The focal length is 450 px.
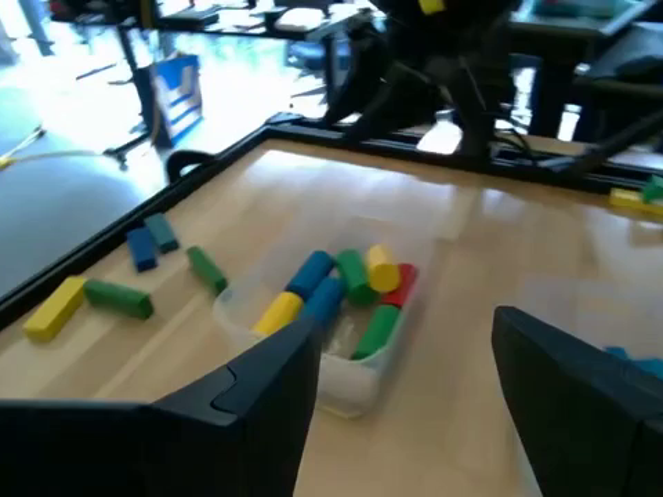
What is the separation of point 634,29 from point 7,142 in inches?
140.30

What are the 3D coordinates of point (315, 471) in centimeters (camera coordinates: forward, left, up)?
(32.8, 1.1, -16.5)

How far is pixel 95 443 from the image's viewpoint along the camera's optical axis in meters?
0.036

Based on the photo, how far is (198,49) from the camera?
10.896 feet

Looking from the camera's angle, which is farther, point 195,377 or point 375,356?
point 195,377

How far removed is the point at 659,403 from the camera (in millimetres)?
58

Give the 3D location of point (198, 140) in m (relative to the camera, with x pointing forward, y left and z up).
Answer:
(3.037, 0.888, 0.725)

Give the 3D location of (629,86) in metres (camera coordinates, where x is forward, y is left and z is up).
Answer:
(0.801, -0.554, 0.302)

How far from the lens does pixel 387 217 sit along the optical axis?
600 millimetres

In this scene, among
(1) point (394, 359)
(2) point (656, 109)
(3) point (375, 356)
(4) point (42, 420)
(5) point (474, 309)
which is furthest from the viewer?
(2) point (656, 109)

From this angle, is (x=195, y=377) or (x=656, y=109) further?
(x=656, y=109)

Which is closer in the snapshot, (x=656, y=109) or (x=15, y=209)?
(x=656, y=109)

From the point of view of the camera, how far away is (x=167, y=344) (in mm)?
434

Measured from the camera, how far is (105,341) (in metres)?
0.441

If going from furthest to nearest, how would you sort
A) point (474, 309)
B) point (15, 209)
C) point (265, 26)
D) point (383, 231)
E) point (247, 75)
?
point (247, 75), point (15, 209), point (265, 26), point (383, 231), point (474, 309)

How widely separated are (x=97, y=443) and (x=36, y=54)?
502.9cm

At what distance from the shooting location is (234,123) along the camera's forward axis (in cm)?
322.9

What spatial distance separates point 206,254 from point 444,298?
28.4 cm

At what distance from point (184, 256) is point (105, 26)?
221.9cm

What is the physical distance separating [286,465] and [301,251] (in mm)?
464

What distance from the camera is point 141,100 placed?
2.896m

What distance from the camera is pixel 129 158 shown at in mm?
2903

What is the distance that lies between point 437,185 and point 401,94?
0.325 metres
